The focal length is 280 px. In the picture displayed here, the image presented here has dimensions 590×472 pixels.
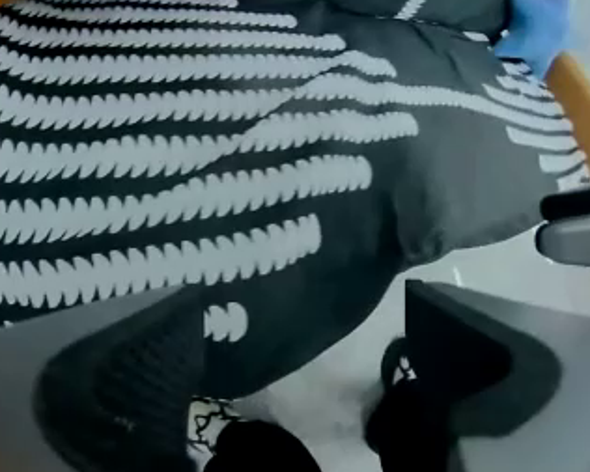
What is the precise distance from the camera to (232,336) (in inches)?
10.39

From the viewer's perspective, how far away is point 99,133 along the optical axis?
9.96 inches

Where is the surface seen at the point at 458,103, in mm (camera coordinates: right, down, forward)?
(326, -244, 459)

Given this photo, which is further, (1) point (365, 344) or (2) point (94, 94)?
(1) point (365, 344)

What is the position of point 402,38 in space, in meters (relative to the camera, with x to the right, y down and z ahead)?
(0.241, -0.421, 0.485)

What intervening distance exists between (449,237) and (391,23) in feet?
1.650

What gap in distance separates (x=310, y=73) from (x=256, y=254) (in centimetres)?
26.9

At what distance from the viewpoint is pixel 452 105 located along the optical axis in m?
0.452

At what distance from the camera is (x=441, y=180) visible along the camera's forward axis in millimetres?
400

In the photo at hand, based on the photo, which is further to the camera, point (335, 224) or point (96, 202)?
point (335, 224)

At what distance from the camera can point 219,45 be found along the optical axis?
0.329 metres

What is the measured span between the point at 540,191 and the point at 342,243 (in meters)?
0.528

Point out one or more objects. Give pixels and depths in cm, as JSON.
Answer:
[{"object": "blanket", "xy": [206, 163], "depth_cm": 28.6}]

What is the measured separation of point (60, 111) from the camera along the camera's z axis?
9.39 inches

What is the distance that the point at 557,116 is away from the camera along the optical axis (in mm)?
606

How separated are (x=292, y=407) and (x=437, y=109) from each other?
0.678 m

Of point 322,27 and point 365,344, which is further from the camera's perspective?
point 365,344

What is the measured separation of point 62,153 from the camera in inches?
9.15
